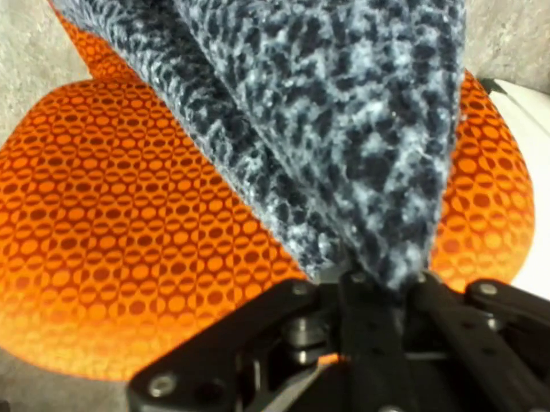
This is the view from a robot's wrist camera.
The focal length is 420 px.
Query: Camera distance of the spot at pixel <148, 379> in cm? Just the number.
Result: 8.8
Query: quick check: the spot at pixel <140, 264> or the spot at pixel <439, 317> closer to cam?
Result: spot at pixel <439, 317>
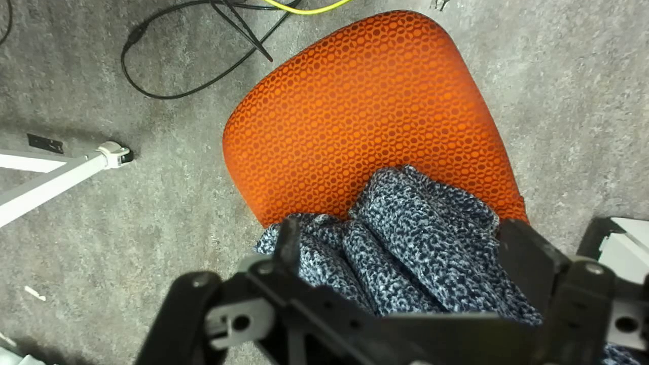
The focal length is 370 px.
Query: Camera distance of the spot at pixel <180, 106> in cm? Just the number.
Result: 130.5
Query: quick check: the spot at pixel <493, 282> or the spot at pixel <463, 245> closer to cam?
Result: spot at pixel <493, 282>
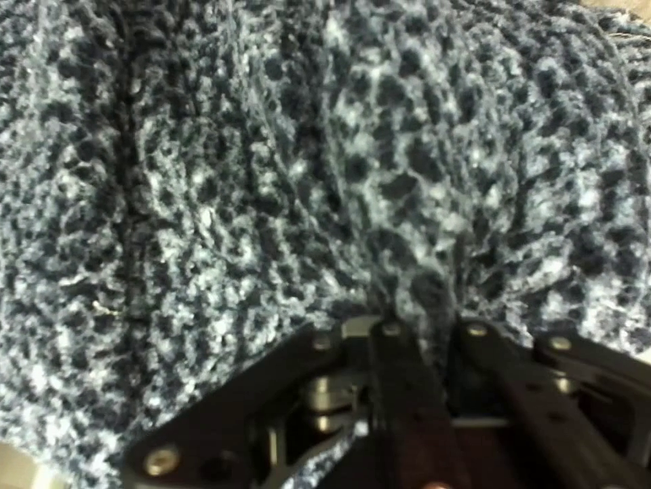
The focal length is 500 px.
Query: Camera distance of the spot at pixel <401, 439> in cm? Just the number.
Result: 8.2
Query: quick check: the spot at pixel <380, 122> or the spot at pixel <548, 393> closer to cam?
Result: spot at pixel <548, 393>
